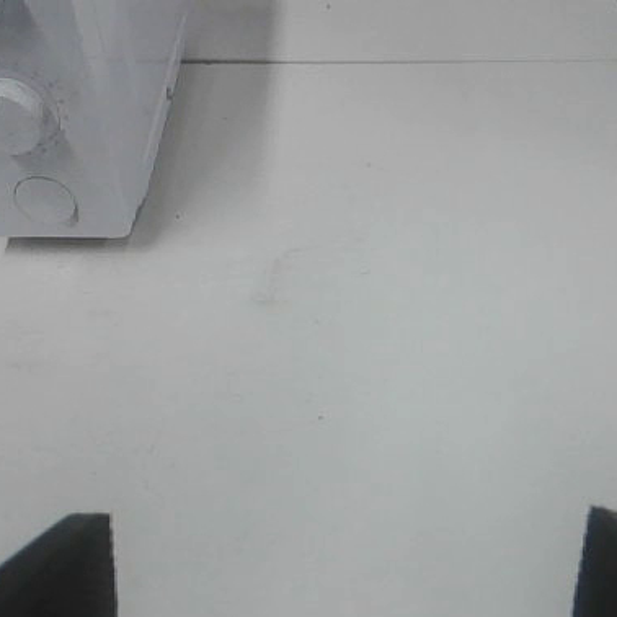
> Along the line the hand is pointing, how far ahead of the fingertips does the round button seen at (44, 199) lie? Answer in inches. Roughly is fine. Write numbers in words.
sixteen inches
> Determine whether the round button seen at (44, 199) is positioned to the right of the gripper in the frame.
no
